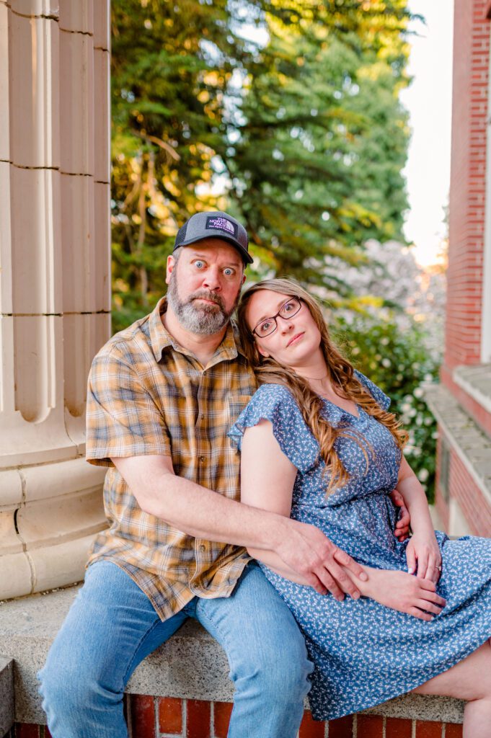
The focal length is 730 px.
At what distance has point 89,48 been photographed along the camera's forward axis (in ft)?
9.12

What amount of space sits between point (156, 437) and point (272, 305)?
1.93 ft

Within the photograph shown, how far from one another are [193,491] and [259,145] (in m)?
9.10

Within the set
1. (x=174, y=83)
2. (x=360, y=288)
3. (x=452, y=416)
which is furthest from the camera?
(x=360, y=288)

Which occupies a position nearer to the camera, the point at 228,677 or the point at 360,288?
the point at 228,677

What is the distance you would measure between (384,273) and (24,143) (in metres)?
16.8

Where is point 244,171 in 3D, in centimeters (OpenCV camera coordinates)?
(-1, -292, 1076)

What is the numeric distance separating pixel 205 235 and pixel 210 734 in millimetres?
1601

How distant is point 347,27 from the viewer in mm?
9797

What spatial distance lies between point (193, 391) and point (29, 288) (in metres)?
0.77

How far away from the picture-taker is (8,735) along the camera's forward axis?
7.78 ft

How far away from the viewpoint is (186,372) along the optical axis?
2.37 metres

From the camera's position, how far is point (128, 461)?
220 cm

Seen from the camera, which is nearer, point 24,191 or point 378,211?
point 24,191

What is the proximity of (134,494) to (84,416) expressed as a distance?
2.58 ft

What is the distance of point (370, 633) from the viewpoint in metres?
2.07

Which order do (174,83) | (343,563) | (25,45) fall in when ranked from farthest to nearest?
1. (174,83)
2. (25,45)
3. (343,563)

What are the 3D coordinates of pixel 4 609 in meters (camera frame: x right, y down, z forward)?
(-0.85, 0.85, 2.56)

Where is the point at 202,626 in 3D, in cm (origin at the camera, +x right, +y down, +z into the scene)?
(-14, 83, 233)

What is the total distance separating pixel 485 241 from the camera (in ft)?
25.2

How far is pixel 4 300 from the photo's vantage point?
8.52ft

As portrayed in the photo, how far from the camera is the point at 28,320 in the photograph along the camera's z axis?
266cm

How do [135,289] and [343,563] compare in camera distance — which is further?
[135,289]
